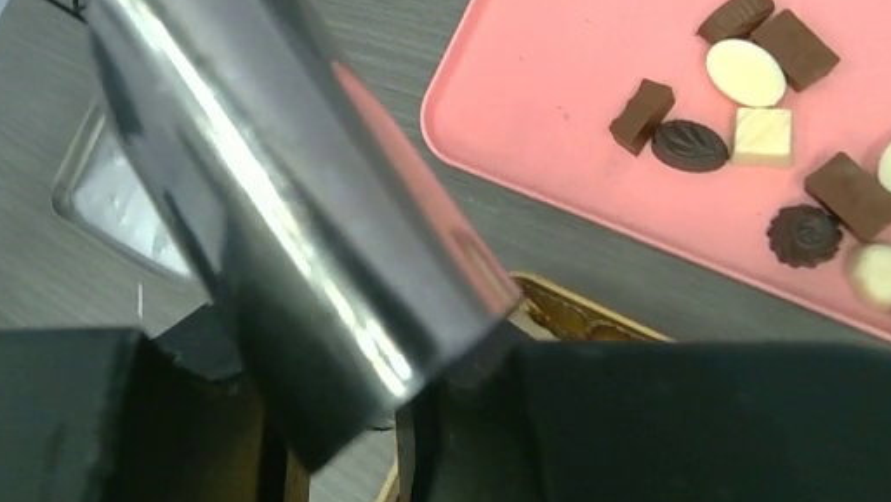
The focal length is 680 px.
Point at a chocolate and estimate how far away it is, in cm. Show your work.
Position in the image: (839, 184)
Edges: (837, 215), (873, 176)
Apparent span = sqrt((873 - 837)^2 + (215 - 176)^2) = 53 px
Actual span: about 2.3 cm
Distance = focal length * actual span / apparent span = 680 * 2.3 / 53 = 29.5 cm
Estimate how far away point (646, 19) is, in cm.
37.1
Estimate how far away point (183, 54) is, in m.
0.081
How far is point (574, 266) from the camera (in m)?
0.353
